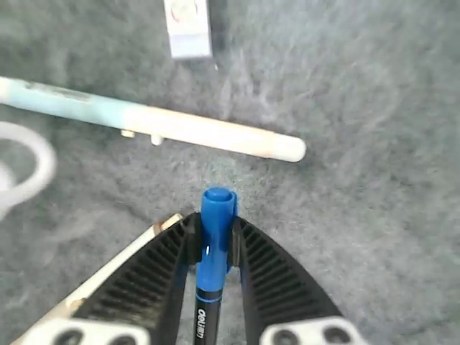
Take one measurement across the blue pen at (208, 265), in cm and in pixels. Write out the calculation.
Physical span ≈ 1.2 cm
Endpoints: (196, 265), (227, 267)
Span in pixels = √((227 − 196)² + (267 − 265)²) = 31 px
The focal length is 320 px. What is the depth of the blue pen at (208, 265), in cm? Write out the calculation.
Distance from the camera = focal length × physical span / span in pixels = 320 × 1.2 / 31 = 12.4 cm
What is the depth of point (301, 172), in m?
0.160
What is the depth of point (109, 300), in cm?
8.5
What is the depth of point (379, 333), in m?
0.186
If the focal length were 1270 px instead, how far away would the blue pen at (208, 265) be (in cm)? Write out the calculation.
Distance from the camera = focal length × physical span / span in pixels = 1270 × 1.2 / 31 = 49.2 cm
